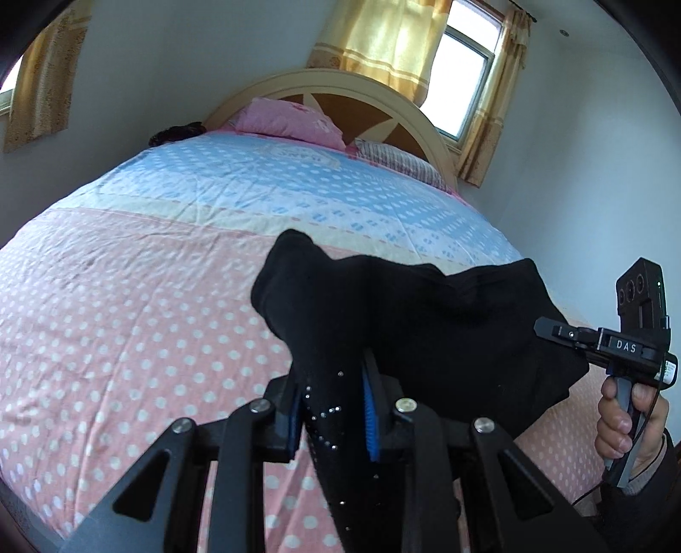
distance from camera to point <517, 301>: 185 mm.
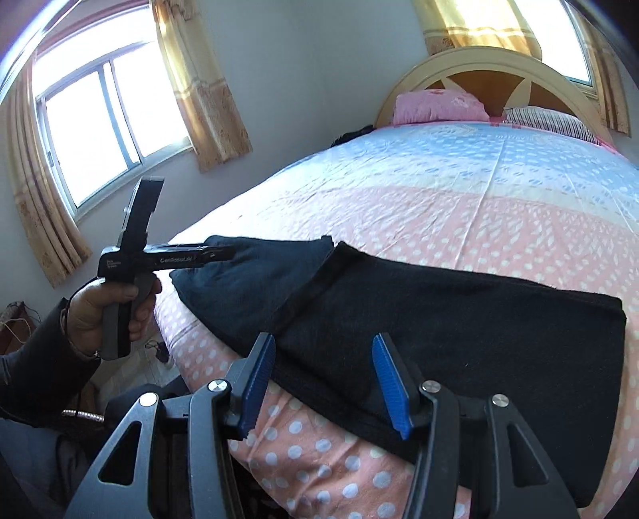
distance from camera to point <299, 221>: 421 mm.
